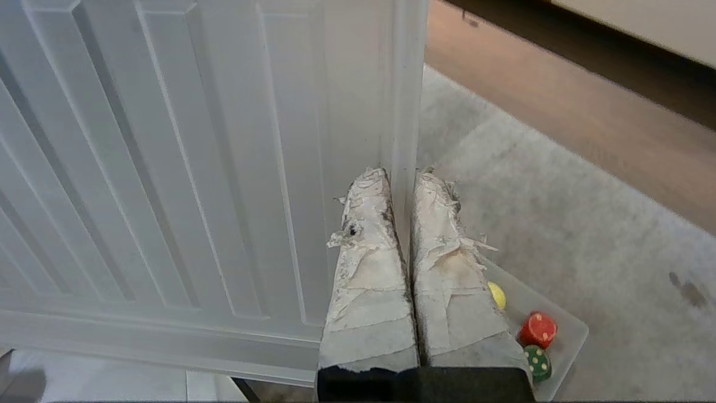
what depth is pixel column 540, row 43 at
Tell me briefly. Approximately 115.5 cm.
Work out whether pixel column 612, row 309 or pixel column 704, row 202 is the more distant one. Tell me briefly. Farther: pixel column 704, row 202
Based on this photo, what's the distance between pixel column 704, row 202 and pixel column 653, row 258? Tell me briefly. Just about 20.7 cm.
Checking: how far is pixel column 436, row 140 from my camera right now? Tell me briefly. Roughly 94.8 cm from the viewpoint.
Less than 200 cm from the camera: is that where pixel column 653, row 258 is? yes
